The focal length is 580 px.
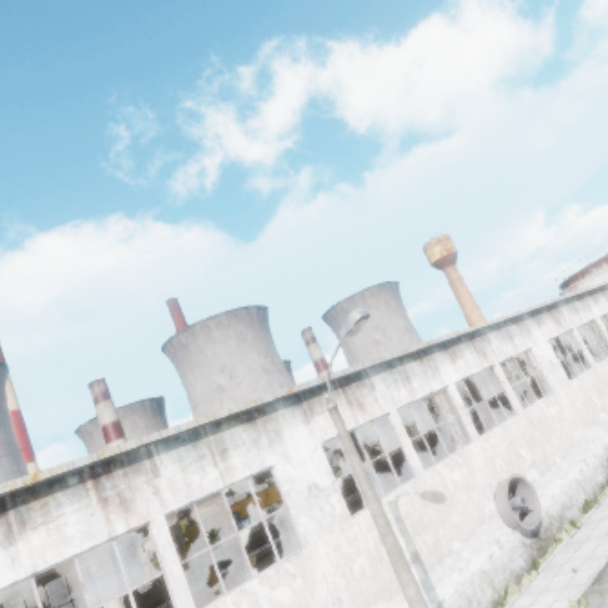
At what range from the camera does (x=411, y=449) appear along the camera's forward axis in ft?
73.5

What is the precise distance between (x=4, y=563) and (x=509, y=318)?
79.8ft

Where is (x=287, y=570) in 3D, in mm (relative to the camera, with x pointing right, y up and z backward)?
(-294, -7751, -17653)

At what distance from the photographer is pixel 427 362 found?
993 inches

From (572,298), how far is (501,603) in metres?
21.6

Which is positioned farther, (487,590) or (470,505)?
(470,505)

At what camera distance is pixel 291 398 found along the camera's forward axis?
20.4m

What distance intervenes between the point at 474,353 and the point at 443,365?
265cm

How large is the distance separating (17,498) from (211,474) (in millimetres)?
4856

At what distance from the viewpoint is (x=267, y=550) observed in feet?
114

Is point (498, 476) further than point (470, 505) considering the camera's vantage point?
Yes

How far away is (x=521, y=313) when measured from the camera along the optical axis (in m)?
30.8

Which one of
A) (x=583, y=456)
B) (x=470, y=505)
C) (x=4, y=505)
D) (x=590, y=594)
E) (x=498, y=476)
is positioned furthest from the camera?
(x=583, y=456)

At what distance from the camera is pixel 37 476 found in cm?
1501

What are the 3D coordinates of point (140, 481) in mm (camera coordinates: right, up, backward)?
(-4154, -4715, -16620)

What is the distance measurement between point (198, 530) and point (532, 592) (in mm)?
16114

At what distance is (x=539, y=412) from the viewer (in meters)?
28.3

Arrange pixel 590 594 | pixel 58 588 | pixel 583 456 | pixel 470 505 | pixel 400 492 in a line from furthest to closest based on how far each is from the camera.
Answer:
pixel 58 588 > pixel 583 456 > pixel 470 505 > pixel 400 492 > pixel 590 594

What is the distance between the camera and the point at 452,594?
2043cm

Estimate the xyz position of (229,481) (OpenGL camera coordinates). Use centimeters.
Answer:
(-200, -521, -1793)

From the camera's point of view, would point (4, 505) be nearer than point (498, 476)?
Yes

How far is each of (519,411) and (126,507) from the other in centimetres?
1879

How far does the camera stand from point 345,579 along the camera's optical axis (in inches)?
729
